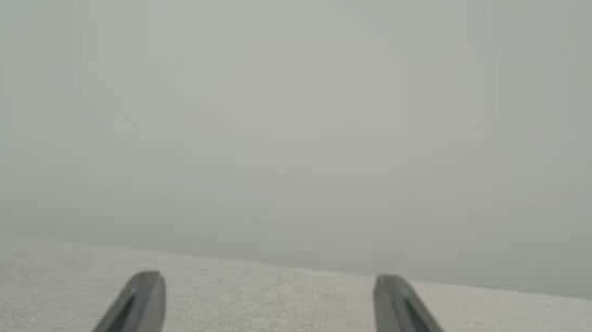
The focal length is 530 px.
Q1. depth of point (x=308, y=92)
Tell me briefly.
A1. Roughly 0.655m.

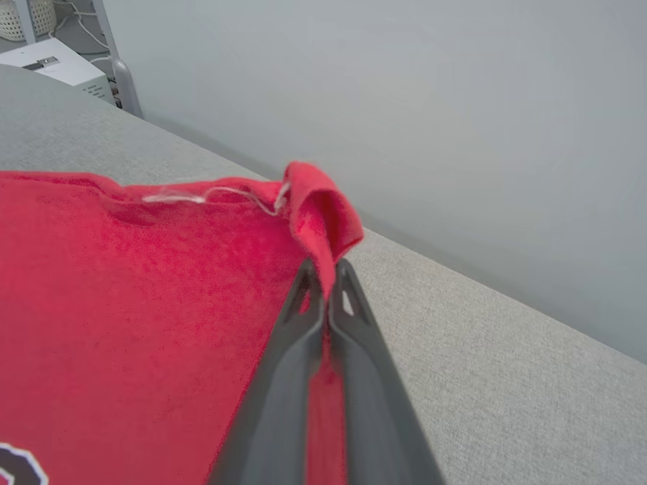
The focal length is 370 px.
Q2. depth of point (x=501, y=191)
Tell me briefly.
A2. Roughly 0.489m.

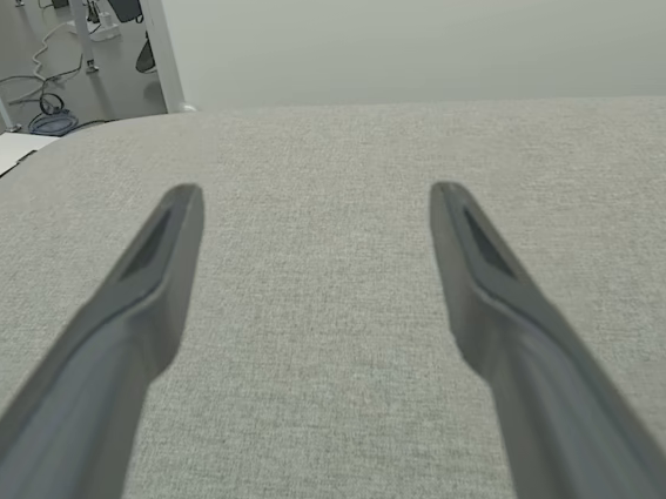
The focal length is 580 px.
Q3. depth of point (x=631, y=199)
Tell me briefly.
A3. Roughly 0.324m.

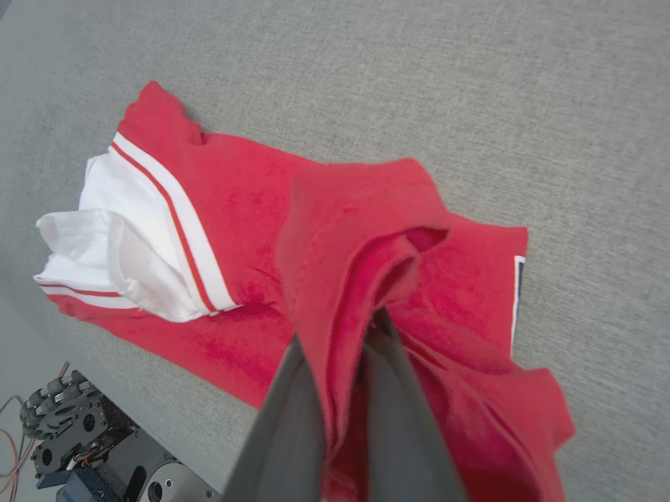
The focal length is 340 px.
Q4. depth of point (x=377, y=35)
Tell me briefly.
A4. Roughly 0.207m.

